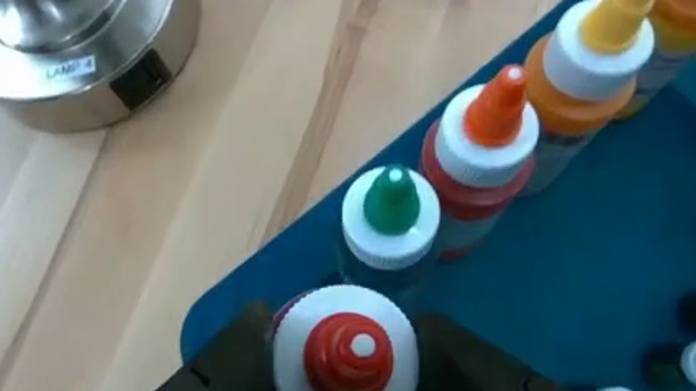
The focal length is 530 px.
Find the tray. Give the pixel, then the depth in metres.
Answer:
(623, 246), 0.245 metres

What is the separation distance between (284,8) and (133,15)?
80 mm

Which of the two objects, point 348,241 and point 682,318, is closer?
point 348,241

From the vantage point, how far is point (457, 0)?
0.949 ft

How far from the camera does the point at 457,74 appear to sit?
0.277 meters

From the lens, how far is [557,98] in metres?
0.176

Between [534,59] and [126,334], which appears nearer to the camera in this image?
[534,59]

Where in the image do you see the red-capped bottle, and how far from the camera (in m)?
[343,364], 0.087 m

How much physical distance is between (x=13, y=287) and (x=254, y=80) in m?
0.161

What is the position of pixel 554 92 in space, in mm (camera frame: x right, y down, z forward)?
(64, -32, 175)

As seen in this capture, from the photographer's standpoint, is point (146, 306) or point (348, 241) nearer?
point (348, 241)

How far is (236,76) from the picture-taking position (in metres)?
0.280

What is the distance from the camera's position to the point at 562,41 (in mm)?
165

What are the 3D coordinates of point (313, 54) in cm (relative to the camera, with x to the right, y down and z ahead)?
(-1.9, -7.3, 28.2)

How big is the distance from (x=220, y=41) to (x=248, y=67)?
2.3cm

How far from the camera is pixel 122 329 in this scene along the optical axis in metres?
0.241

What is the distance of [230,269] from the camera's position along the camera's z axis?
0.249 metres

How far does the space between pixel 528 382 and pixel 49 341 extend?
241mm

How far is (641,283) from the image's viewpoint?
240mm
